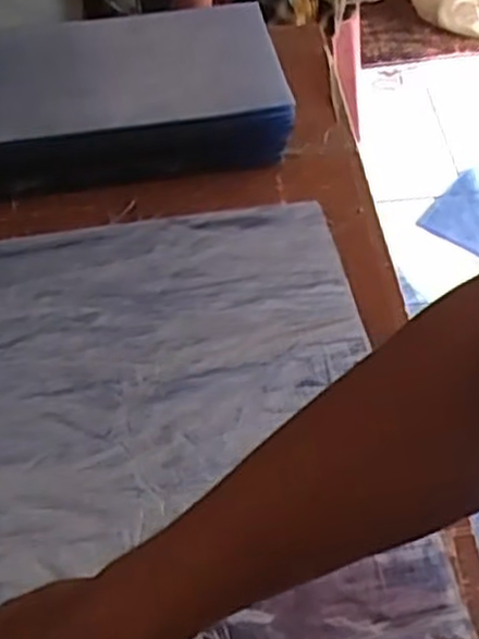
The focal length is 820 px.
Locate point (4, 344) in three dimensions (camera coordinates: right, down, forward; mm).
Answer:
(-185, 20, 636)

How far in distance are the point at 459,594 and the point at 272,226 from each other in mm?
331

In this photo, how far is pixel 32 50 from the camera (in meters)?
0.749

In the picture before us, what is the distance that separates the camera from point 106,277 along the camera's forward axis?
67.2 centimetres

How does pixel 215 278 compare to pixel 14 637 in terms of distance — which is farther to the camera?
pixel 215 278

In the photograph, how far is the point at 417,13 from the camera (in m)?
2.391

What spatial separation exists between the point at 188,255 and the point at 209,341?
8.9 centimetres

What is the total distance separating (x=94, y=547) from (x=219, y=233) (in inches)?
11.48

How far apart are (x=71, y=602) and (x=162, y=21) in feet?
1.946

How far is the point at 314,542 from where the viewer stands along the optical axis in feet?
1.291

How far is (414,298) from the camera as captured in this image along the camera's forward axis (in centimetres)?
185.4

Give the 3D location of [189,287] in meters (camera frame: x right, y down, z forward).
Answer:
(-0.041, -0.026, 0.674)

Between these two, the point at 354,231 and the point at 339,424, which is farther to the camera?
the point at 354,231

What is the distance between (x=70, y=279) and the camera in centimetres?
67.2

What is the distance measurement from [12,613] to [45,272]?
1.026 feet

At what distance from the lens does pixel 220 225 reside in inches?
28.14

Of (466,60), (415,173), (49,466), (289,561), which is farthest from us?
(466,60)

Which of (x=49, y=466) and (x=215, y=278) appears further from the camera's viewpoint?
(x=215, y=278)

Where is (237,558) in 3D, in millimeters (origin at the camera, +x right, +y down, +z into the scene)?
(-1, 113, 390)

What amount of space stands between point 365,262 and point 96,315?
23.7 centimetres

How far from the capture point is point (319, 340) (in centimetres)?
66.0

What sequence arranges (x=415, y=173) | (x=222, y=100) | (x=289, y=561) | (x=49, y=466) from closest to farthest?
(x=289, y=561)
(x=49, y=466)
(x=222, y=100)
(x=415, y=173)

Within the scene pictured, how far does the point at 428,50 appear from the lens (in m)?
2.382
